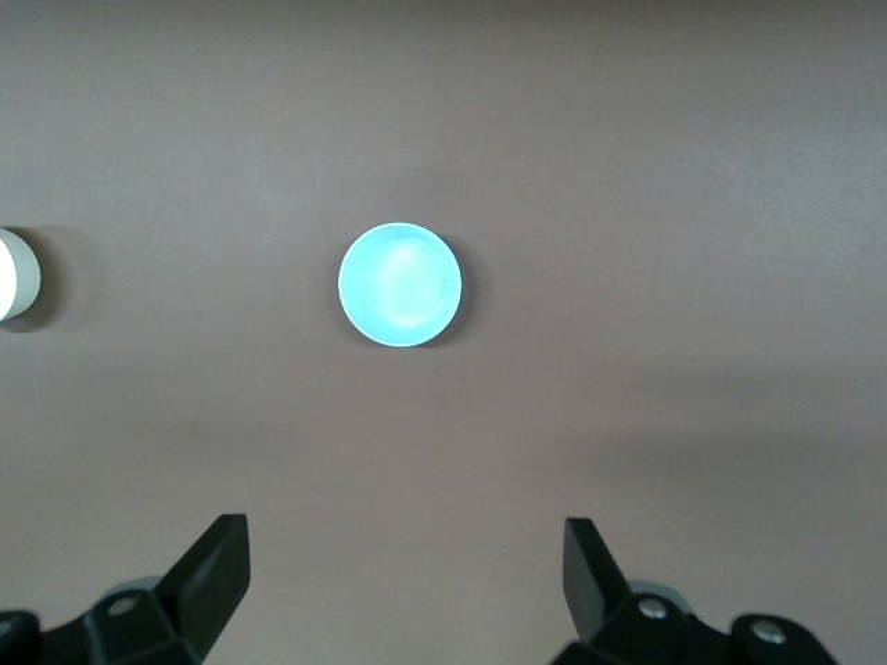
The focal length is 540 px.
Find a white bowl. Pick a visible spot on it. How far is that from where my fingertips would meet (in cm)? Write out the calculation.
Where the fingertips would meet: at (411, 529), depth ≈ 16.4 cm
White bowl: at (17, 276), depth ≈ 56.8 cm
Ahead = object depth - fingertip depth = 56.8 - 16.4 = 40.4 cm
Right of the fingertips ≈ -44.9 cm
Down from the fingertips ≈ -12.2 cm
Straight-line distance = sqrt(ahead^2 + right^2 + down^2) = sqrt(40.4^2 + (-44.9)^2 + (-12.2)^2) = 61.6 cm
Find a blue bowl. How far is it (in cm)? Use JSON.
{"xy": [398, 284], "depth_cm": 55.2}
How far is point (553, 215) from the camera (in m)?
0.539
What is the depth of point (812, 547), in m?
0.560
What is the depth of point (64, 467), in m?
0.630
